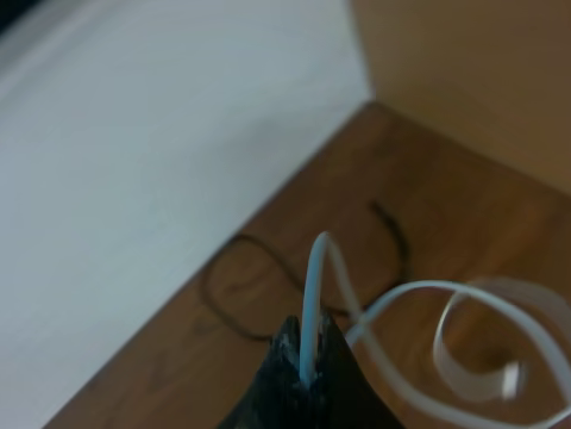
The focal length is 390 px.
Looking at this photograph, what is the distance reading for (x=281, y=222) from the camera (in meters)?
0.620

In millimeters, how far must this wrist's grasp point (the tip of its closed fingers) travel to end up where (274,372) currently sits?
23

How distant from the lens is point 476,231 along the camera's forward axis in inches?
19.45

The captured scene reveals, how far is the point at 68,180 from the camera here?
43.2 centimetres

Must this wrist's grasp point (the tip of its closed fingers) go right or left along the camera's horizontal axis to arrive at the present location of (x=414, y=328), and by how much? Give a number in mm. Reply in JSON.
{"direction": "right", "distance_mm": 155}

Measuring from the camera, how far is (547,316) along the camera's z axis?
41.8 cm

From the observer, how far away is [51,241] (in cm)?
45.5

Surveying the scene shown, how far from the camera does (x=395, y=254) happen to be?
1.709 feet

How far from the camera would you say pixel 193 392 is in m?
0.536

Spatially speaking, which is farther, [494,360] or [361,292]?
[361,292]

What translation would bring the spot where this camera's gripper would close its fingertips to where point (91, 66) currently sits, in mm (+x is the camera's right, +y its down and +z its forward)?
(-197, -183, 294)

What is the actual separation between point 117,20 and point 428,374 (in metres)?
0.502

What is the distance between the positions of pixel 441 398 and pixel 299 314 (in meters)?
0.201

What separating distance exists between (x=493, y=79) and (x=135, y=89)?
40.2cm

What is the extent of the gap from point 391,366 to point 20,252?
44.7 cm

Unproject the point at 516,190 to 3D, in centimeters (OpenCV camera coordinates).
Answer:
(30.6, -3.2, 49.9)

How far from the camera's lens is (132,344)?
613 millimetres

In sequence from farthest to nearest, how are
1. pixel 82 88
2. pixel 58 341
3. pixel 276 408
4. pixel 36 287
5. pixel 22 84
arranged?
pixel 58 341 > pixel 36 287 > pixel 82 88 > pixel 22 84 > pixel 276 408

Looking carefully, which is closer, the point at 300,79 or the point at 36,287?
the point at 36,287

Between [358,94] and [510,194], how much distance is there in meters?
0.287

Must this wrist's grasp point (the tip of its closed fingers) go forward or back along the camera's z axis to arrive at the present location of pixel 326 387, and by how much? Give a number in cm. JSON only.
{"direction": "back", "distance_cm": 2.9}

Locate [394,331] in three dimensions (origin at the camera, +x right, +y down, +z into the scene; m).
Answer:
(0.135, 0.145, 0.473)

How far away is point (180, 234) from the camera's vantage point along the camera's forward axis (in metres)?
0.567

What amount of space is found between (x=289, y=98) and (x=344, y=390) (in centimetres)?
53.5

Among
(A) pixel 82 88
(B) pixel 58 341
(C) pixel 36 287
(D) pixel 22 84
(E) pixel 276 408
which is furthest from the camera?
(B) pixel 58 341

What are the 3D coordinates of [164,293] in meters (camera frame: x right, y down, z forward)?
(-0.189, 0.124, 0.611)

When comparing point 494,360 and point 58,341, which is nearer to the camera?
point 494,360
